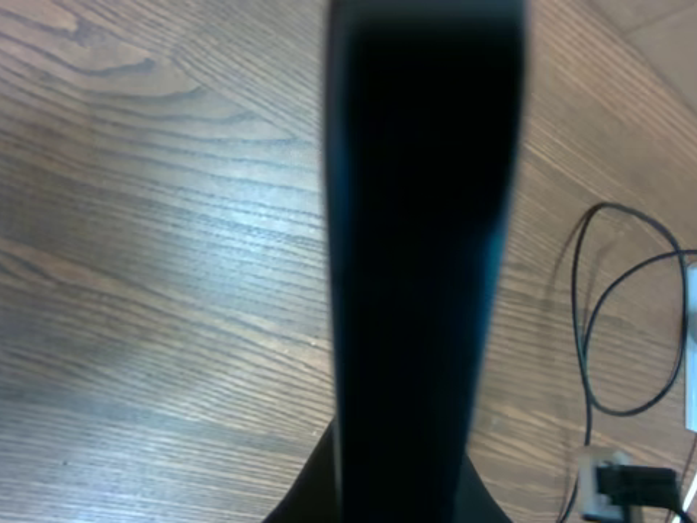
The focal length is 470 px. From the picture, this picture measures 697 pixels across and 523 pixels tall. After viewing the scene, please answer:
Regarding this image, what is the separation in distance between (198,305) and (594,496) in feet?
0.827

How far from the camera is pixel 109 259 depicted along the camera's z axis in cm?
27.3

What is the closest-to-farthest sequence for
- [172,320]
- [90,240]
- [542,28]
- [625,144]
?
1. [90,240]
2. [172,320]
3. [542,28]
4. [625,144]

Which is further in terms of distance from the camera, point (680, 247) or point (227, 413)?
point (680, 247)

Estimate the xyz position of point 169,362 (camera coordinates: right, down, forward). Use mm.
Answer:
(-109, 61, 291)

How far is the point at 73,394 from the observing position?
27.0 cm

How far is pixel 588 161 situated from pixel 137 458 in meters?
0.447

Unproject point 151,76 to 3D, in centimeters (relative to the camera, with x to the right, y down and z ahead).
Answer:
(-11.3, -10.7, 27.6)

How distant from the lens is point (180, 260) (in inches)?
11.40

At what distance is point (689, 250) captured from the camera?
1.738 feet

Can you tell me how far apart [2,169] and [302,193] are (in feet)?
0.538

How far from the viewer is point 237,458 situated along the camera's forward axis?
1.029 ft

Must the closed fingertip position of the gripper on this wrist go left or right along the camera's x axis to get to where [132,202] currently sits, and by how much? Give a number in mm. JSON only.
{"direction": "left", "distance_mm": 127}

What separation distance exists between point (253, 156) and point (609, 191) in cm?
35.8

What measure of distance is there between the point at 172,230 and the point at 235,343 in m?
0.082

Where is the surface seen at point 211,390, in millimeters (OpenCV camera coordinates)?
(-87, 82, 303)

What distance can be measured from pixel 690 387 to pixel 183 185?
1.965ft

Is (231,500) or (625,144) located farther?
(625,144)

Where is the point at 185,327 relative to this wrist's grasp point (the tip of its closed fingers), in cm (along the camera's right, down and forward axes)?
(-10.3, 0.7, 19.8)

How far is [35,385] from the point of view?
0.859ft

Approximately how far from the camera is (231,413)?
310 mm

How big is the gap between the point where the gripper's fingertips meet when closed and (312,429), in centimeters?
25.7

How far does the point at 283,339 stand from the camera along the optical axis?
1.055ft

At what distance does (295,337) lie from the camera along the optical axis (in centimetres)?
32.5

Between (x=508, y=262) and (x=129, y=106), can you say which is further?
(x=508, y=262)

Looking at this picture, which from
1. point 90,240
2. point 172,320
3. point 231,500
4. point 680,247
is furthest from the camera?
point 680,247

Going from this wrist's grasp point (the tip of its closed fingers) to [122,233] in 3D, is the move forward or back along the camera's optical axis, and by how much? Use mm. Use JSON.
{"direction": "forward", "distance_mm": 180}
